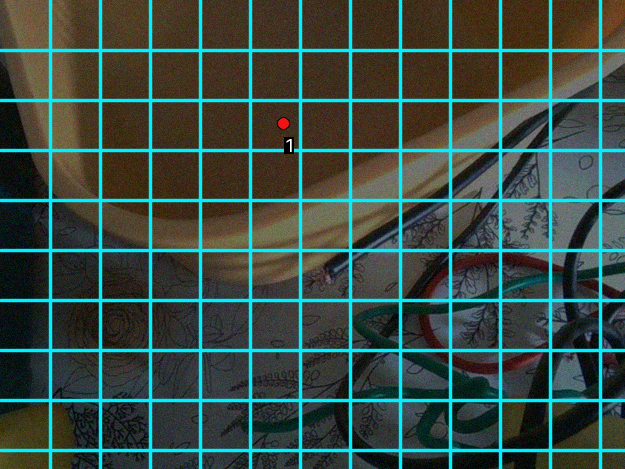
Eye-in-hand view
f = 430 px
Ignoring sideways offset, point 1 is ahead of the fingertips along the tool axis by 11 cm.
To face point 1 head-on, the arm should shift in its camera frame up.
